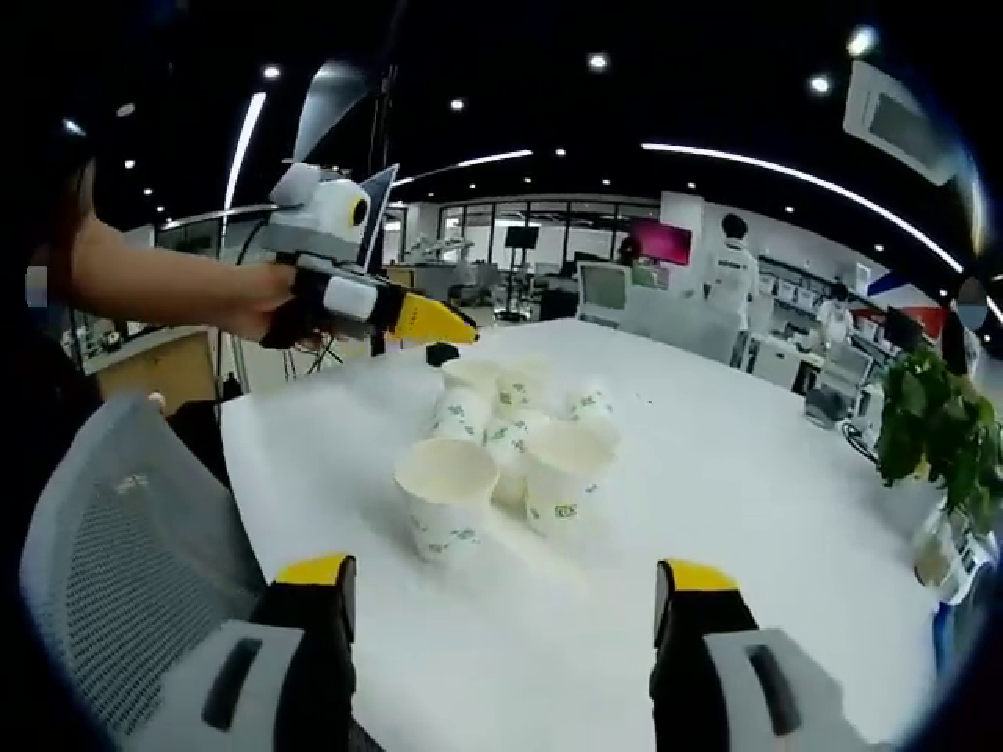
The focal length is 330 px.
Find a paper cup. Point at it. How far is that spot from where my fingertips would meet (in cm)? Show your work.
Where the fingertips would meet: at (529, 537), depth ≈ 12.8 cm
Paper cup: at (447, 477), depth ≈ 21.5 cm
Forward = object depth − fingertip depth = 21.5 − 12.8 = 8.7 cm
Right of the fingertips ≈ -4.8 cm
Down from the fingertips ≈ -0.6 cm
Total distance = √(forward² + right² + down²) = √(8.7² + (-4.8)² + (-0.6)²) = 10.0 cm
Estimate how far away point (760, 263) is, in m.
3.28
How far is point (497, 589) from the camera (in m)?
0.22
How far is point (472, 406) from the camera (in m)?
0.35
